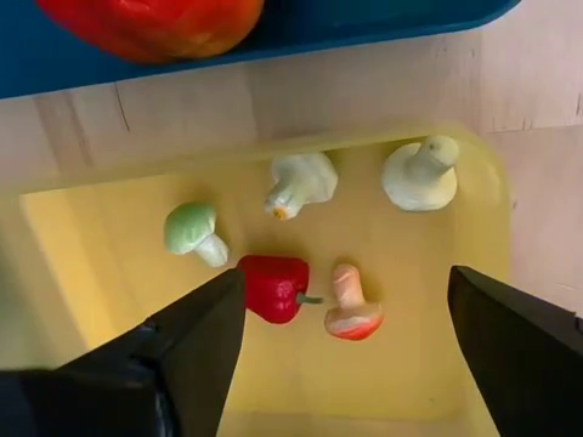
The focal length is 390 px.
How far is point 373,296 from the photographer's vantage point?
0.199m

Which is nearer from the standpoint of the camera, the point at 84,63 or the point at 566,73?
the point at 566,73

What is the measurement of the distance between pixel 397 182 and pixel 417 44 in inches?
2.14

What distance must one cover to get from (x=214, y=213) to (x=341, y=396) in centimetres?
13.2

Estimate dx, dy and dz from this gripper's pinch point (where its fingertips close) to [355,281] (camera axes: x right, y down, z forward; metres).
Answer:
(0.015, 0.012, 0.080)

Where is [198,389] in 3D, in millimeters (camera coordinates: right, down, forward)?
(-17, 31, 72)

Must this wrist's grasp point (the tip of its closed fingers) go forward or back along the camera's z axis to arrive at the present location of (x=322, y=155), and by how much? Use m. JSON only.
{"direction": "forward", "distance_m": 0.053}

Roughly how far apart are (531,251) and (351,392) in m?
0.127

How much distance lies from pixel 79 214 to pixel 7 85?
0.073 metres

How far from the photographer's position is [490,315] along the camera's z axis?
83 mm

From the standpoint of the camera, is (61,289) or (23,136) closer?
(23,136)

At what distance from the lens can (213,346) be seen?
79mm

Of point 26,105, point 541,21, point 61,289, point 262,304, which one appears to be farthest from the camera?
point 61,289

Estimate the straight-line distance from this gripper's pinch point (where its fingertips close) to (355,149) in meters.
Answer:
0.081

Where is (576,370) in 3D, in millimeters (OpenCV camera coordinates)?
(46, 24, 60)

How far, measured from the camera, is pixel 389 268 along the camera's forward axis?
190 mm

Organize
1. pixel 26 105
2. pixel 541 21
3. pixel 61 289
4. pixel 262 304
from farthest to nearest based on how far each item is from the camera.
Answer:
pixel 61 289 → pixel 26 105 → pixel 262 304 → pixel 541 21

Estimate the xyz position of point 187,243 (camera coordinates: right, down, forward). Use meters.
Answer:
(-0.048, 0.011, 0.184)

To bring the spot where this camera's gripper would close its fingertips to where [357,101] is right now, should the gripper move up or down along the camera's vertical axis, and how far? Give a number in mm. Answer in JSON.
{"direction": "up", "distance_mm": 68}

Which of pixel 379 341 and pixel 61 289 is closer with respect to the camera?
pixel 379 341

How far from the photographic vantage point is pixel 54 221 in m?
0.236

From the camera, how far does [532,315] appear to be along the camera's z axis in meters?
0.073

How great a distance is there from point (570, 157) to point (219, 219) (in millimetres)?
159

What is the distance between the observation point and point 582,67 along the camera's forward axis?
0.447 ft

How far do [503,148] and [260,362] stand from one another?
17.6cm

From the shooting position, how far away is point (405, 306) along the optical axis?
196 mm

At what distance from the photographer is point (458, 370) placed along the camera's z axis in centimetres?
20.0
